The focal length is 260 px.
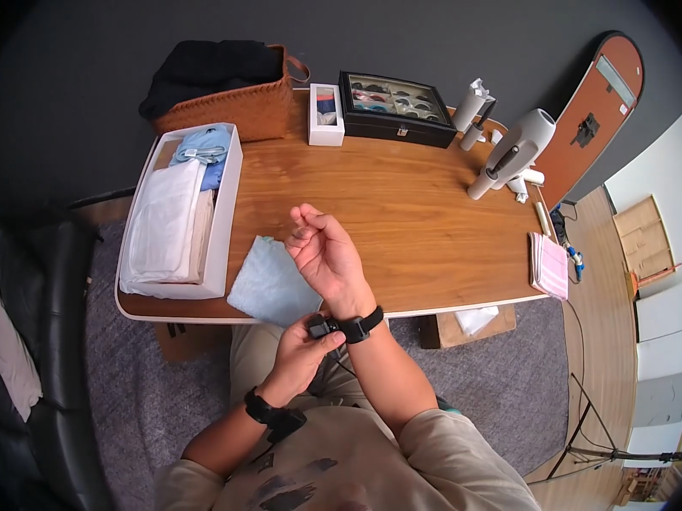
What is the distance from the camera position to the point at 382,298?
1.783ft

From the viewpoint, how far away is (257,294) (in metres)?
0.490

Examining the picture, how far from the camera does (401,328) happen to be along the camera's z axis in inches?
50.07

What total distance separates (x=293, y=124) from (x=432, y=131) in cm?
41.0

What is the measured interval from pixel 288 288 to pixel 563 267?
85.2cm

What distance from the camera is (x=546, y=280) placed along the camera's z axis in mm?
604

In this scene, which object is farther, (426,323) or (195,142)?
(426,323)

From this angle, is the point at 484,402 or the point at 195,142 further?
the point at 484,402

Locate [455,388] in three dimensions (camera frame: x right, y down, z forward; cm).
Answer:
(64.0, 72.9, 121.4)

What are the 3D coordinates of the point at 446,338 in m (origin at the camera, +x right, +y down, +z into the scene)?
(0.472, 0.367, 1.066)

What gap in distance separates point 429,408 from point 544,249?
63.9cm

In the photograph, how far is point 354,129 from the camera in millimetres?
647

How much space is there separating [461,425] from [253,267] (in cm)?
48.4

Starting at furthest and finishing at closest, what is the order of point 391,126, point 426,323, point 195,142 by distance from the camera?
point 426,323 > point 391,126 > point 195,142

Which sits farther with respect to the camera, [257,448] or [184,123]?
[184,123]

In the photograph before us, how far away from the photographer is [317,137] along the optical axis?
0.636 m

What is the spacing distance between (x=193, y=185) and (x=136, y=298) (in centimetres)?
29.9

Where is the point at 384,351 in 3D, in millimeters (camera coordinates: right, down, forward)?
(62, 136, 351)

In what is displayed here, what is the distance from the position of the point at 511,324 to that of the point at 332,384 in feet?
3.522

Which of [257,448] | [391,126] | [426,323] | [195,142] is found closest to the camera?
[257,448]

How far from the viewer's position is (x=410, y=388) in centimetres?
34.5

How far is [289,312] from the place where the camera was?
19.29 inches

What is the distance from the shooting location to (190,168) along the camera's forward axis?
0.434 metres
